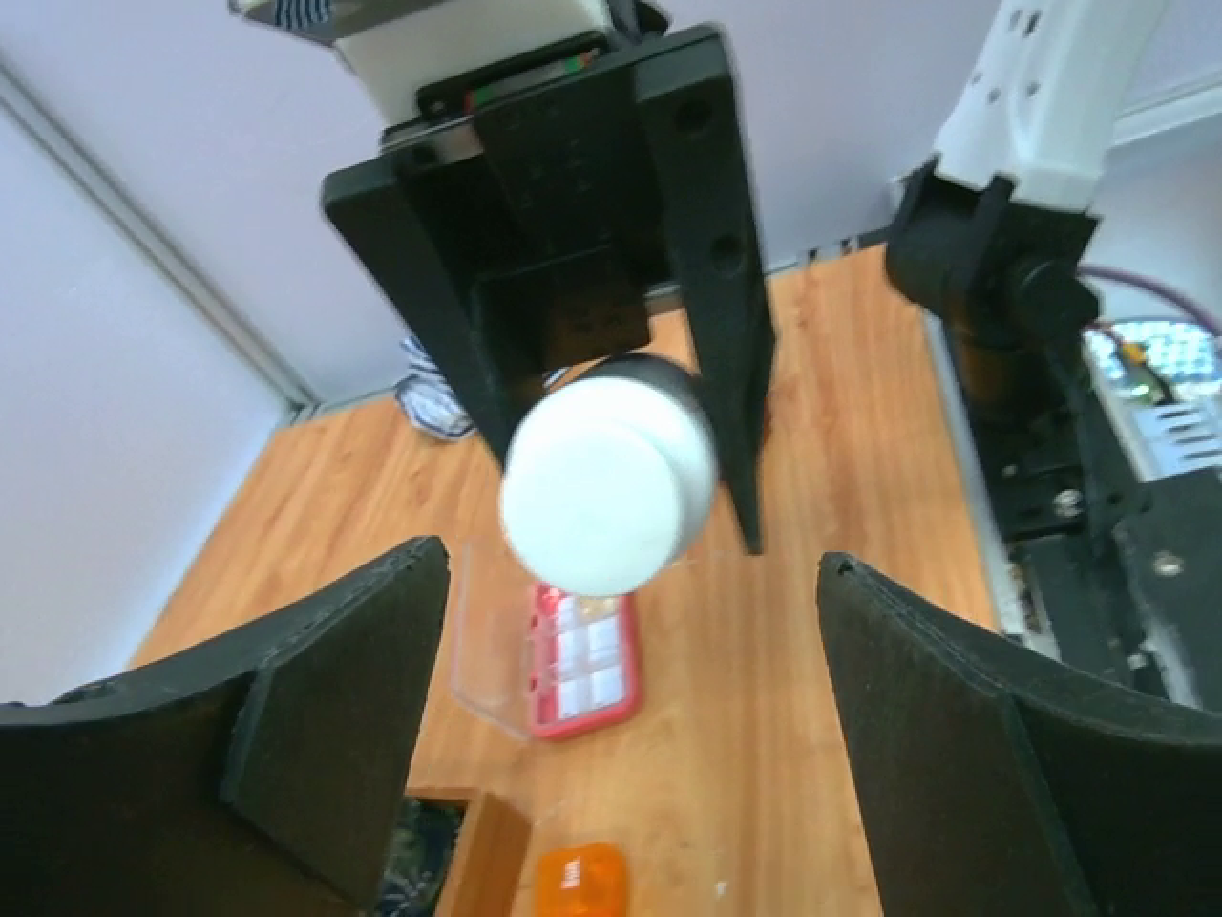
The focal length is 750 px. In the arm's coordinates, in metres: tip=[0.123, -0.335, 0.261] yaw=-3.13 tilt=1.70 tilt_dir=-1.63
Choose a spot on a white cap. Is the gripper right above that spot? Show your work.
White cap: at (608, 488)
Going straight down, the gripper lands at: (634, 579)
Offset right in the image ≈ 0.000 m
Offset up in the image ≈ 0.012 m
Image right, in the arm's axes = (cos(yaw), sin(yaw)) = (cos(-3.13), sin(-3.13)) = (-1.000, -0.012)
Image up, in the arm's axes = (-sin(yaw), cos(yaw)) = (0.012, -1.000)
Move = offset right · image right + offset up · image up = 0.000 · (-1.000, -0.012) + 0.012 · (0.012, -1.000) = (0.000, -0.012) m
New position = tip + move = (0.123, -0.335) + (0.000, -0.012) = (0.123, -0.347) m
Length of the move = √(0.000² + (-0.012)²) = 0.012 m
Lined up (within 0.02 m)? 0.012 < 0.02, so yes
